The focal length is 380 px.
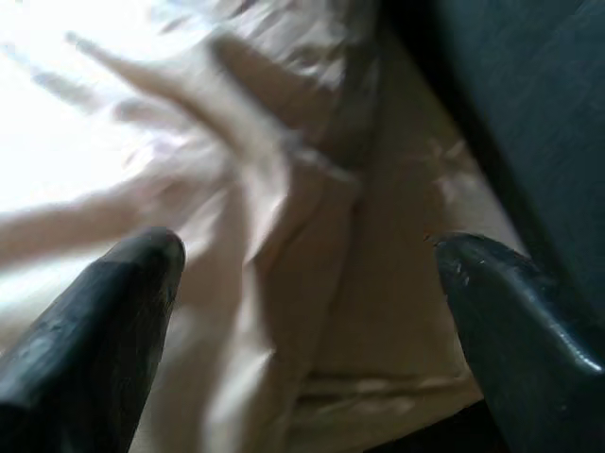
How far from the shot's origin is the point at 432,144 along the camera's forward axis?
0.312 m

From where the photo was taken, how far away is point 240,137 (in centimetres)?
16.3

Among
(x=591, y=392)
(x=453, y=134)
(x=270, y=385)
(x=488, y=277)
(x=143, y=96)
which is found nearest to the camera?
(x=591, y=392)

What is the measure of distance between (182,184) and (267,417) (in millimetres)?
94

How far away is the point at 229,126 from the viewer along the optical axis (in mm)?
164

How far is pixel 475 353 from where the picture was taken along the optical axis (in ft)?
0.271

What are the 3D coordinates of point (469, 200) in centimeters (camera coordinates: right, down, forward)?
(13.1, -1.6, 29.1)

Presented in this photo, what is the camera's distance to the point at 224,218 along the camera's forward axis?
151 mm

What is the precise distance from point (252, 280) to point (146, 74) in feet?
0.377

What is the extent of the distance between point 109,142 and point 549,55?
0.256m

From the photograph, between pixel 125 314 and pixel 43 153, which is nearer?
pixel 125 314

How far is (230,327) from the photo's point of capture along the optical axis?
13.8 centimetres

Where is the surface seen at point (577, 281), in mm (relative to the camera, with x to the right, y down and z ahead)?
(183, 40, 245)

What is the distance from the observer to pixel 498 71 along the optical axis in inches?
10.94

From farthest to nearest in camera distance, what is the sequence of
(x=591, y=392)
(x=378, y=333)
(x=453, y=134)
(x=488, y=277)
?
(x=453, y=134) → (x=378, y=333) → (x=488, y=277) → (x=591, y=392)

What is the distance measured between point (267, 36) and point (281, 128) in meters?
0.059

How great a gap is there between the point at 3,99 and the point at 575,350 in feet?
0.810

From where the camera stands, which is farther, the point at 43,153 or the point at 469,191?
the point at 469,191

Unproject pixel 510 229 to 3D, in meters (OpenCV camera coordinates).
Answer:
(0.160, 0.007, 0.283)

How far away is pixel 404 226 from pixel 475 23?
0.171 meters

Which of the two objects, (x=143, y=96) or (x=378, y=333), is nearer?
(x=143, y=96)

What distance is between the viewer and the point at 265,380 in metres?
0.132

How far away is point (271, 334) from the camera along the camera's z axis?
0.458ft
